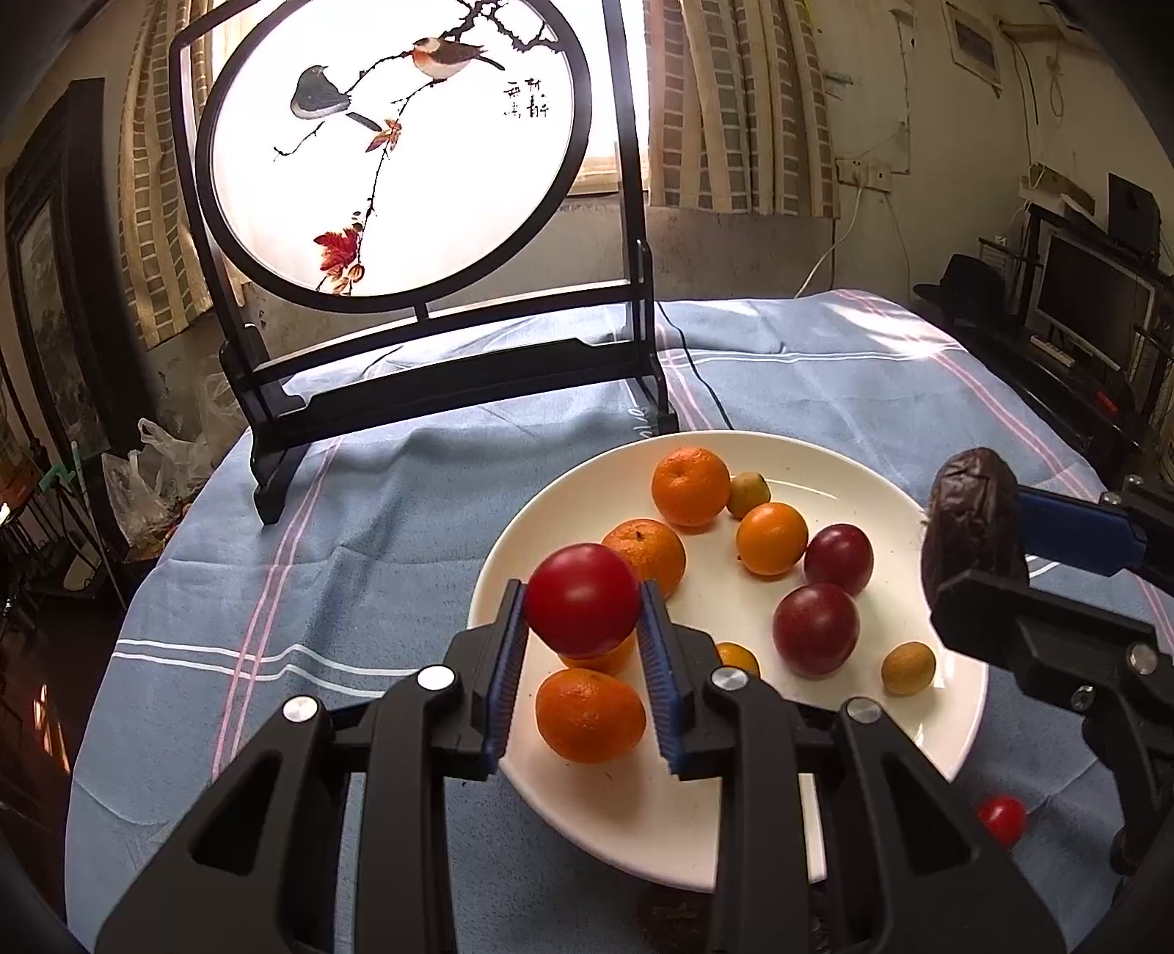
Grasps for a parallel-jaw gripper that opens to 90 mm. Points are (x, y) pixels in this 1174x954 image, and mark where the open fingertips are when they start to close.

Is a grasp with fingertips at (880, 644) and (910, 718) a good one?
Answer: Yes

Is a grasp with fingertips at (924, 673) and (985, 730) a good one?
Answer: No

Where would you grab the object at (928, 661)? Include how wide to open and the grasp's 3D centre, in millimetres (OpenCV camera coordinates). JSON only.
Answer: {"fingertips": [[871, 644], [936, 708]], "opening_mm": 49, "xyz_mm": [152, 91, 157]}

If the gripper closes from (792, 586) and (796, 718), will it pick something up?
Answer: Yes

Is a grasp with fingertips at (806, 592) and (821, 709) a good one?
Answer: Yes

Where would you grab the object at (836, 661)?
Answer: [[751, 613], [859, 680]]

